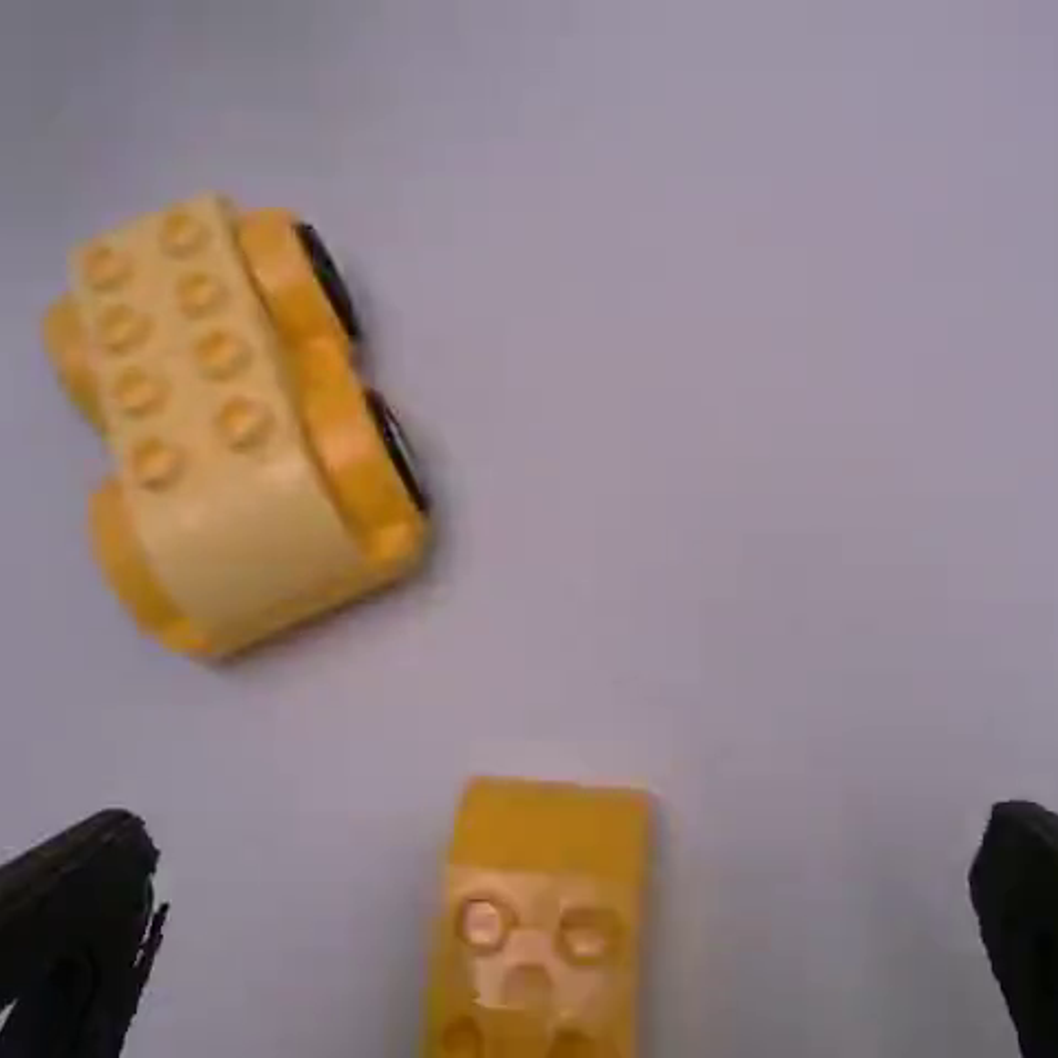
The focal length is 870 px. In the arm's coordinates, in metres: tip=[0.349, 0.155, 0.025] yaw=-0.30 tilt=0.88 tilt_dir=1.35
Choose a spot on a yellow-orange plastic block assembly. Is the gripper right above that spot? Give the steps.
Yellow-orange plastic block assembly: at (263, 501)
Spot straight below the gripper: (598, 877)
Error right in the image ≈ -0.054 m
Error up in the image ≈ 0.060 m
Image right, in the arm's axes = (cos(yaw), sin(yaw)) = (cos(-0.30), sin(-0.30)) = (0.955, -0.296)
Image up, in the arm's axes = (-sin(yaw), cos(yaw)) = (0.296, 0.955)
Move = error right × image right + error up × image up = -0.054 × (0.955, -0.296) + 0.060 × (0.296, 0.955) = (-0.034, 0.073) m
New position = tip + move = (0.349, 0.155) + (-0.034, 0.073) = (0.315, 0.228) m
Distance to move = √((-0.034)² + 0.073²) = 0.081 m
Lined up (within 0.02 m)? 0.081 ≥ 0.02, so no
